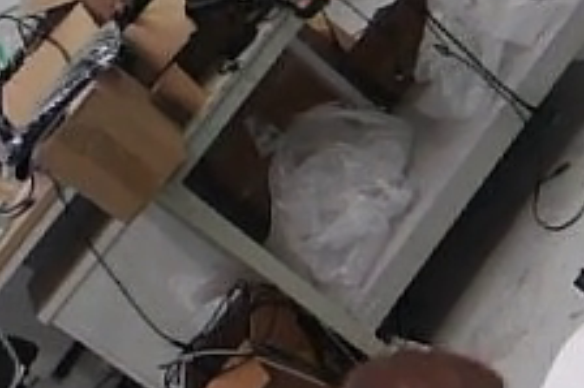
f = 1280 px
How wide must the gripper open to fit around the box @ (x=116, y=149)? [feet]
Roughly 0.6 ft
